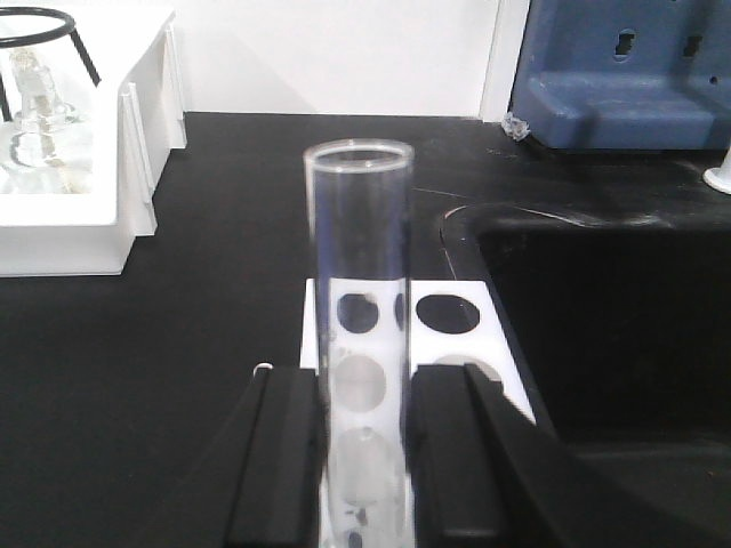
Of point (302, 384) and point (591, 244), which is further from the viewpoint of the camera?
point (591, 244)

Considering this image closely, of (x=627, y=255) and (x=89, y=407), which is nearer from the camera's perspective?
(x=89, y=407)

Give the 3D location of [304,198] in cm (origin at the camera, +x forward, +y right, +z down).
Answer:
(44.7, -4.6, -4.6)

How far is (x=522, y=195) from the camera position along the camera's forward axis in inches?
18.24

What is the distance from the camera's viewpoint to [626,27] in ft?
1.738

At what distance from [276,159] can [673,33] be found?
390 mm

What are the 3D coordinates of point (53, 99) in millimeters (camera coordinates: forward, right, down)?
(389, -210, -106)

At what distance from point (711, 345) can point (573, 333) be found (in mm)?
131

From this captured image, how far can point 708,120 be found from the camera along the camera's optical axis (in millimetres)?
499

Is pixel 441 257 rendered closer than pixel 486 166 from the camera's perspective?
Yes

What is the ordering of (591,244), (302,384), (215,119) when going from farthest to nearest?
1. (215,119)
2. (591,244)
3. (302,384)

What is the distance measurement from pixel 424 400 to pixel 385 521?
0.107 ft

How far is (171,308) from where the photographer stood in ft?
1.101

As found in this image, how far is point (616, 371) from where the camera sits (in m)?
0.524

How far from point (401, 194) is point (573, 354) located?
0.460 m

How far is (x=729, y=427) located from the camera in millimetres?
579

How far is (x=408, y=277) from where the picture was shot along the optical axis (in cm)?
10.6

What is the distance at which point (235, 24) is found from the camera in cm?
52.8

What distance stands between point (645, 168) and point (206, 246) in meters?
0.385

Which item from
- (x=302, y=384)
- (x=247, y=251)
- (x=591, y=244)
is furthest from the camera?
(x=591, y=244)

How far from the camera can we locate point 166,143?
47.3cm

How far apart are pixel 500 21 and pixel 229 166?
0.949ft

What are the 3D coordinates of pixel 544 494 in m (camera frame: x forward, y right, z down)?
(0.073, 0.023, 0.030)
